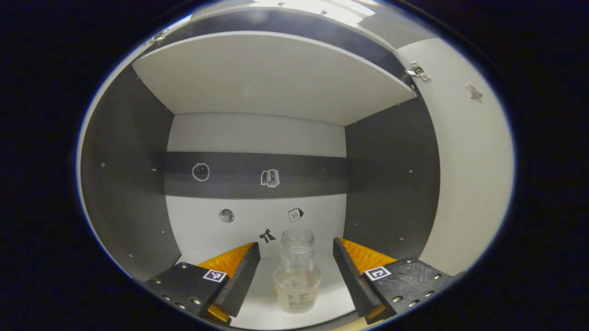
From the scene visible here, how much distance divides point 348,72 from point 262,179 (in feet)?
1.035

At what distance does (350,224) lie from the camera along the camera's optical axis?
0.394 m

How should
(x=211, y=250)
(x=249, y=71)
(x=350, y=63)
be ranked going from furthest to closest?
(x=211, y=250)
(x=249, y=71)
(x=350, y=63)

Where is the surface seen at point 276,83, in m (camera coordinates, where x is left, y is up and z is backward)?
(0.032, 0.176, -0.228)

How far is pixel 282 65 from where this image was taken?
0.588 ft

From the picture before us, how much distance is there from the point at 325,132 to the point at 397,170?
23.8 centimetres

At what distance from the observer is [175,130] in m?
0.278

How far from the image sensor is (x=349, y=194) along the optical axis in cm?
41.0

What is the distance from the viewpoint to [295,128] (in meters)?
0.384

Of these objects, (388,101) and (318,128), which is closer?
(388,101)

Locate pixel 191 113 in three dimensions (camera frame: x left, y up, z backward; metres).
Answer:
(0.269, 0.163, -0.295)

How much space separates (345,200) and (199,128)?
47.0 centimetres

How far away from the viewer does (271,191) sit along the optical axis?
0.351m

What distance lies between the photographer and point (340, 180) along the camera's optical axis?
0.416 meters

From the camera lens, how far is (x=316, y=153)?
39.8 cm

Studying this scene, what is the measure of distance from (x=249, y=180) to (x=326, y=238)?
0.977 feet

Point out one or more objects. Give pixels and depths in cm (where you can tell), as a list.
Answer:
- bottle [297,272]
- cabinet [124,184]
- shelf [271,78]: 21.2 cm

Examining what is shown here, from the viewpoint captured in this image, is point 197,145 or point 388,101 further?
point 197,145
